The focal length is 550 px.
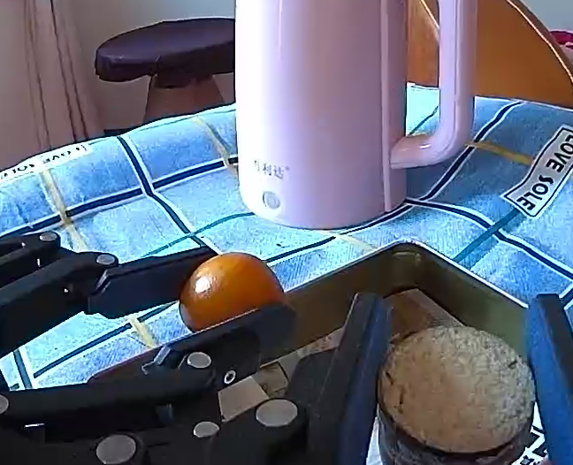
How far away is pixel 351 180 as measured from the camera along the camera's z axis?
0.39 m

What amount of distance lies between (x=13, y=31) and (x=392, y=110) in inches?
76.46

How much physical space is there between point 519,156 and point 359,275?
204mm

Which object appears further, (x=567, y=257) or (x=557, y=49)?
(x=557, y=49)

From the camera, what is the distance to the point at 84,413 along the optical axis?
132 millimetres

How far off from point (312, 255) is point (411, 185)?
0.423ft

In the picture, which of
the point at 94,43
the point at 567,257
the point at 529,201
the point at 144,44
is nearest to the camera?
the point at 567,257

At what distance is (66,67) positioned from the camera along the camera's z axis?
1.98 meters

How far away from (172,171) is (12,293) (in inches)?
12.30

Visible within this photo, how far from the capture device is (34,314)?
174 millimetres

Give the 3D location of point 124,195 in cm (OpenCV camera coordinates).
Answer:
(-13.9, -2.7, 44.6)

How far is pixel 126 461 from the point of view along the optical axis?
0.257 ft

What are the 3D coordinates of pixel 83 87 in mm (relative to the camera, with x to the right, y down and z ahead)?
(-859, -543, 2065)

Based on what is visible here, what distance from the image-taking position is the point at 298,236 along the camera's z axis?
1.300ft

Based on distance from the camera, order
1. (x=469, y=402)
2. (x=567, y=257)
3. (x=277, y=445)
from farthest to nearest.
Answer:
(x=567, y=257)
(x=469, y=402)
(x=277, y=445)

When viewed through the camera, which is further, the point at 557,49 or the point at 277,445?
the point at 557,49

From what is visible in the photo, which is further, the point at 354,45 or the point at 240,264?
the point at 354,45

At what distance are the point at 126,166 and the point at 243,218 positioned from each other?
0.405ft

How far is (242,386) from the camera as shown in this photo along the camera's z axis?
0.28 meters

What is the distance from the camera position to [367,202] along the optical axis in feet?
1.33

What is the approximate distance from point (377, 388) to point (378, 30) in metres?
0.29

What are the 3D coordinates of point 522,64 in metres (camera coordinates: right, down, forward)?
(0.482, -0.350, 1.015)

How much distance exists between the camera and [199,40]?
1.84m
